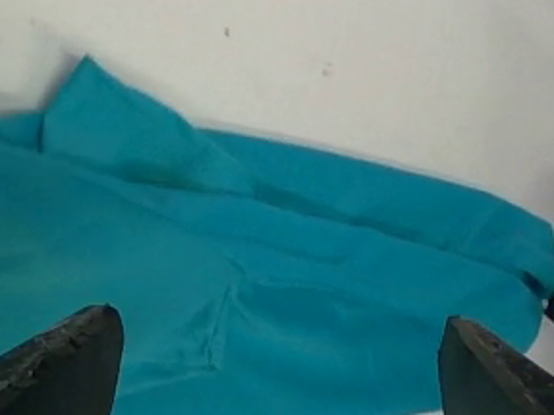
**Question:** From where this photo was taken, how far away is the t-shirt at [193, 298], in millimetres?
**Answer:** The camera is 339 millimetres from the t-shirt at [193, 298].

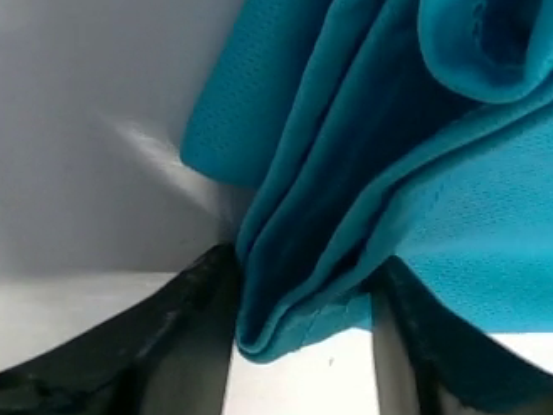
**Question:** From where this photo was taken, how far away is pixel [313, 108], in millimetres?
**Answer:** The camera is 116 millimetres from pixel [313, 108].

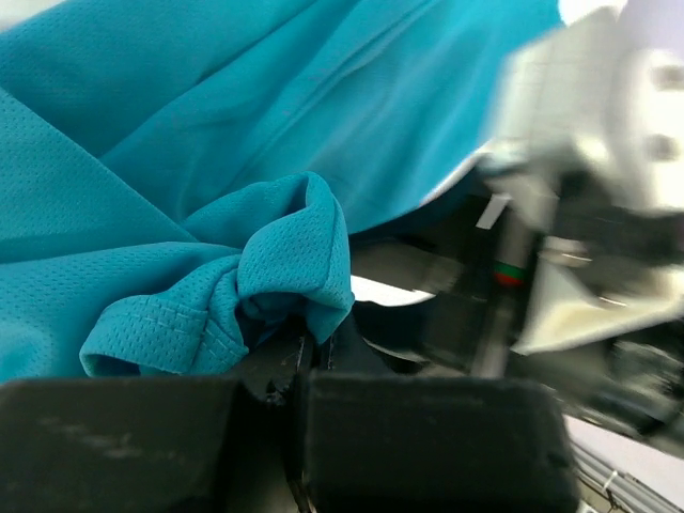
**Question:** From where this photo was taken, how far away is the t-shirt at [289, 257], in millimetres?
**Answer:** The camera is 108 millimetres from the t-shirt at [289, 257].

